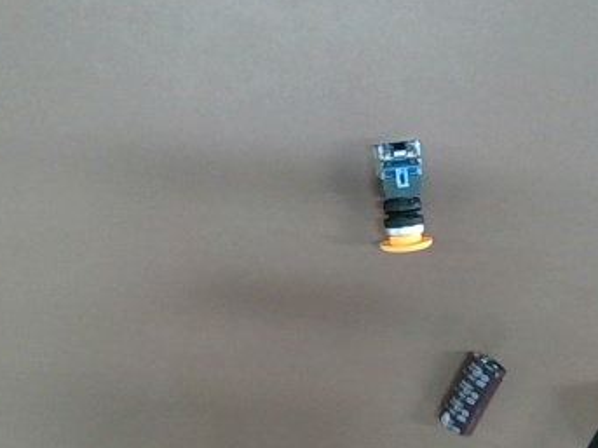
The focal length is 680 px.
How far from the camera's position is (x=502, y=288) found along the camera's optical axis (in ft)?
1.761

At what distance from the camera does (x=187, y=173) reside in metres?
0.515

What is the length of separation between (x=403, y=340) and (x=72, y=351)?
0.889 feet

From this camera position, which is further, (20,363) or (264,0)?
(20,363)

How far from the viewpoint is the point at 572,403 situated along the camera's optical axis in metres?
0.559

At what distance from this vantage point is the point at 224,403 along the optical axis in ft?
1.836

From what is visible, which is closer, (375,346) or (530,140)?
(530,140)

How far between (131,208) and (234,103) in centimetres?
11.4

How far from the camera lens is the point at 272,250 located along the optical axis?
529mm

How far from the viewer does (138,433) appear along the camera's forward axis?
566 mm

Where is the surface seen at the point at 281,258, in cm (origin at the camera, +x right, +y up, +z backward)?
(-1.4, -2.8, -53.1)

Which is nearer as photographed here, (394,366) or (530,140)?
(530,140)

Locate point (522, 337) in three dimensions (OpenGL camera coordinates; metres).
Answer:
(0.180, -0.092, -0.546)

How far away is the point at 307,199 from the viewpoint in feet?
1.707

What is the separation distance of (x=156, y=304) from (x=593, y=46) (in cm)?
38.5

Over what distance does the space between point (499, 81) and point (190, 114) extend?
0.754 ft

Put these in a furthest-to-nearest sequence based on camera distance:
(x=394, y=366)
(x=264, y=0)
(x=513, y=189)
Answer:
(x=394, y=366)
(x=513, y=189)
(x=264, y=0)

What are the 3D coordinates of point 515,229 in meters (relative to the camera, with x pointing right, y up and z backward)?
(0.167, -0.004, -0.526)

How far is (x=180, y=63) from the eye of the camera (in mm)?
497

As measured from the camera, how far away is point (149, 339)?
546 mm

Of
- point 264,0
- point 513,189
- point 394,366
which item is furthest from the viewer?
point 394,366

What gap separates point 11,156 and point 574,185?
431 millimetres

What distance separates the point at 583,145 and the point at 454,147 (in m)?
0.097
